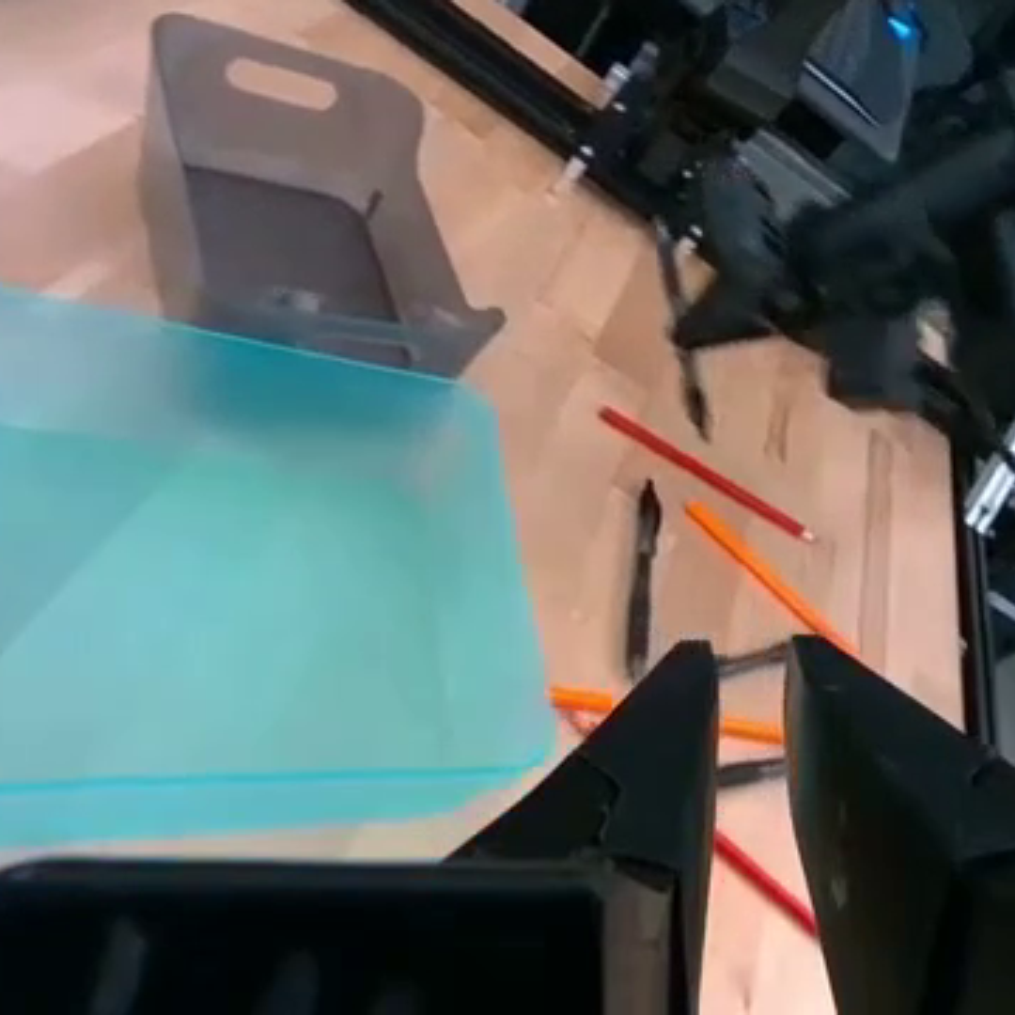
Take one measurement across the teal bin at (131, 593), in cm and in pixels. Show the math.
Real span ≈ 19.0 cm
Edges: (142, 317), (142, 835)
Span in pixels = 835 - 317 = 518 px
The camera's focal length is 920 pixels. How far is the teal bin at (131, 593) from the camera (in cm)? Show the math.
Depth = focal length · real span / span in pixels = 920 · 19.0 / 518 = 33.7 cm
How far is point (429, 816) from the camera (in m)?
0.37
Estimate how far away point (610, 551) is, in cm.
51.3
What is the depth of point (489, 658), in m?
0.39
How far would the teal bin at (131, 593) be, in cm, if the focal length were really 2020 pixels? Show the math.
Depth = focal length · real span / span in pixels = 2020 · 19.0 / 518 = 74.1 cm
